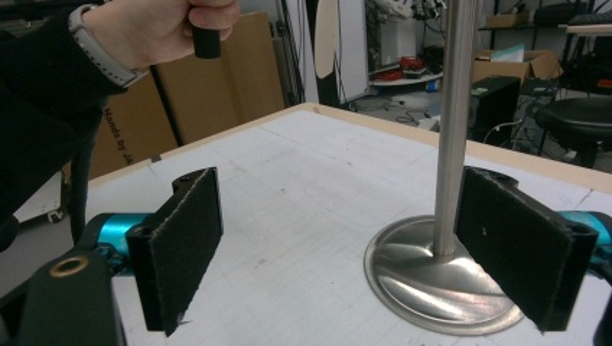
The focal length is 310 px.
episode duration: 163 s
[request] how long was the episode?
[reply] The episode lasted 163 s.
[request] Say the depth of the pole at (453, 123).
[reply] 0.23 m
[request] How far from the pole at (453, 123) is pixel (490, 120)?
[reply] 1.64 m
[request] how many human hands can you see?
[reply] There is one human hand in view.
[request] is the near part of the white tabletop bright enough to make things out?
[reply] Yes, the tabletop is lit well enough to see clearly.
[request] How much distance separates the camera from pixel (155, 113)?
[reply] 1.86 m
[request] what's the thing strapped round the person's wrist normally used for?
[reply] Telling the time
